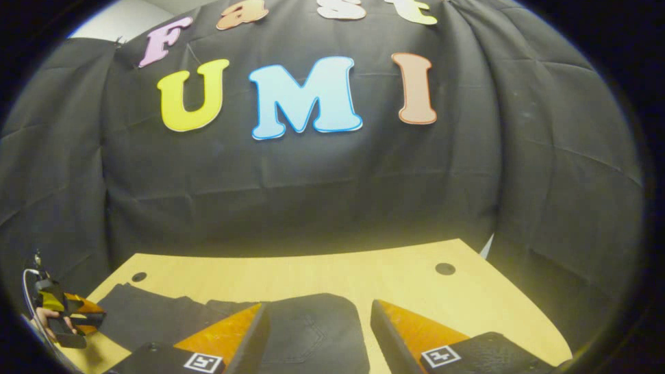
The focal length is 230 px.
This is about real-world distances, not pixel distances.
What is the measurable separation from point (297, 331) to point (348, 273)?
0.730 ft

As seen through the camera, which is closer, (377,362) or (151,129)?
(377,362)

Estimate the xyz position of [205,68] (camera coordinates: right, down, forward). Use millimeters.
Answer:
(-440, -505, 585)

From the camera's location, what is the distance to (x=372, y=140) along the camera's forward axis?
2.179ft

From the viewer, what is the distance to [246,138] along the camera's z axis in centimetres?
64.3

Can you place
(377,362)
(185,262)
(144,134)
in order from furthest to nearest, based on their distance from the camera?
(144,134), (185,262), (377,362)

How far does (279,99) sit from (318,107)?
0.12 metres

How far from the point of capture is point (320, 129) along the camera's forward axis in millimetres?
643

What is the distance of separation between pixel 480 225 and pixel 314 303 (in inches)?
29.75

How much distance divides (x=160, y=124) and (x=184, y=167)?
238 millimetres

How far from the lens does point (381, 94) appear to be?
0.64m

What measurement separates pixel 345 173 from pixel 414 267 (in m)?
0.37

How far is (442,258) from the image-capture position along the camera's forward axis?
52.0 cm

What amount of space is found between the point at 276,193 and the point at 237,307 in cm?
41.1

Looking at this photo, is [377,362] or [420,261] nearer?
[377,362]

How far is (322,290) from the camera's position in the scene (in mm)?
422

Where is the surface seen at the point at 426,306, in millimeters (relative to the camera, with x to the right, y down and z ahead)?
(191, 257, 341)

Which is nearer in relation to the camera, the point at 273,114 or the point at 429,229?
the point at 273,114

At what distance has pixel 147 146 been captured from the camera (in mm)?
619

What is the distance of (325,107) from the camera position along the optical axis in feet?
2.08

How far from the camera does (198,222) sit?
2.238 feet

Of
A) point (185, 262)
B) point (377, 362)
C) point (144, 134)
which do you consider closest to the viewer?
point (377, 362)

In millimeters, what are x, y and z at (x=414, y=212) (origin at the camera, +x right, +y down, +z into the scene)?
(290, 96, 729)
